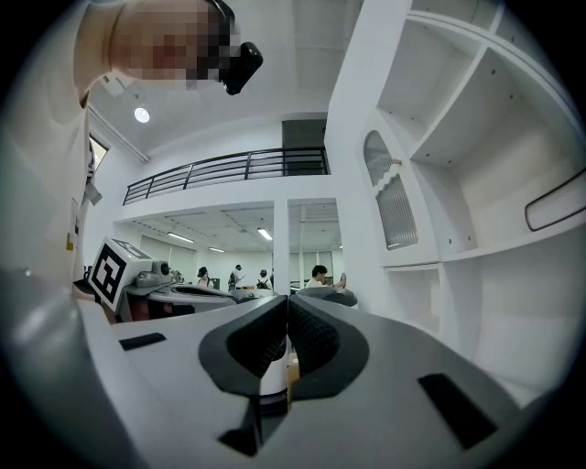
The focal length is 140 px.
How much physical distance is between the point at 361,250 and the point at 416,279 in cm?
82.3

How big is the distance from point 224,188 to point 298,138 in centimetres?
213.0

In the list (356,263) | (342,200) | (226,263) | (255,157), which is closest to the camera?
(356,263)

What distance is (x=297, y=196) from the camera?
218.4cm

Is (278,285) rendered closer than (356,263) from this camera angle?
No

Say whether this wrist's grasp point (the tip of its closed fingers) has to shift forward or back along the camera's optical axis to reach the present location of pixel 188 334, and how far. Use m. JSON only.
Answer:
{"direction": "back", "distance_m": 0.066}

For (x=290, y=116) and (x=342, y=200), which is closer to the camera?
(x=342, y=200)

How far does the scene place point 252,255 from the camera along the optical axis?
5290mm

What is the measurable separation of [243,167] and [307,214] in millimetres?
1735

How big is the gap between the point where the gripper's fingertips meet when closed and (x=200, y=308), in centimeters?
9.4

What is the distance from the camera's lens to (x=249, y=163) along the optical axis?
2667 mm

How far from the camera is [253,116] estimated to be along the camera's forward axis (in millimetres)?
2954

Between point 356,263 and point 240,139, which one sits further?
point 240,139

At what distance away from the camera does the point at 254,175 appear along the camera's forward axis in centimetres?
260.6

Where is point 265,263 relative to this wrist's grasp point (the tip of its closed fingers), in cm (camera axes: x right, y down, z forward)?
(-100.0, 126.4, 511.1)

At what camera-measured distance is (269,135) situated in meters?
3.08

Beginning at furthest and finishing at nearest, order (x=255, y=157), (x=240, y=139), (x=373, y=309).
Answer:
1. (x=240, y=139)
2. (x=255, y=157)
3. (x=373, y=309)

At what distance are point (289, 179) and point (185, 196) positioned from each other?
2.15 metres

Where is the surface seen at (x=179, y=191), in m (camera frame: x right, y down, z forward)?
(-2.386, -0.801, 2.413)

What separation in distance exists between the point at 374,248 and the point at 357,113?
1264 mm

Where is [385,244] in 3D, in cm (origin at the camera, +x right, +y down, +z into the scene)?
(38.5, 6.1, 50.5)

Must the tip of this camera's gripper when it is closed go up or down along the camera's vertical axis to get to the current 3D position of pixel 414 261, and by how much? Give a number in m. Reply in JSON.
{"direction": "down", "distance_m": 0.046}

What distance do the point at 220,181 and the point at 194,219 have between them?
156.8cm

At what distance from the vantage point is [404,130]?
0.38m

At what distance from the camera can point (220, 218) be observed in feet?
10.98

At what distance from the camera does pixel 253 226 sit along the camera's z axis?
3925 mm

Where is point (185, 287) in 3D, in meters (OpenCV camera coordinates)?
(-0.153, 0.083, 0.161)
